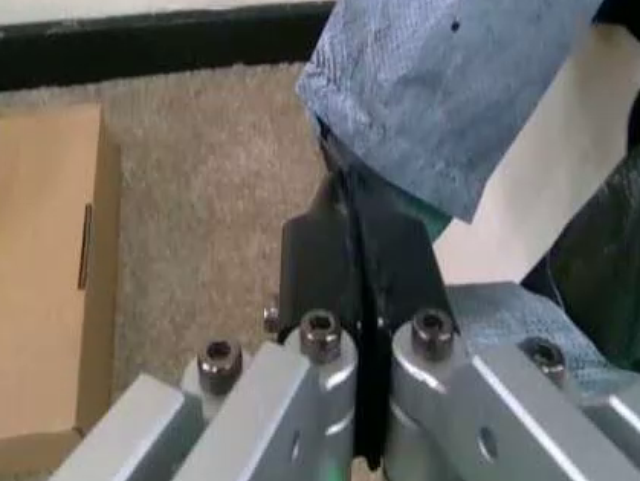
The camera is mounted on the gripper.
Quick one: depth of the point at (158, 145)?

The point at (158, 145) lies at roughly 42.8 cm from the camera.

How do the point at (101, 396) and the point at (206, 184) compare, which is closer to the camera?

Of the point at (101, 396) and the point at (206, 184), the lower depth value goes to the point at (101, 396).

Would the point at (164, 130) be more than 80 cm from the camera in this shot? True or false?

False

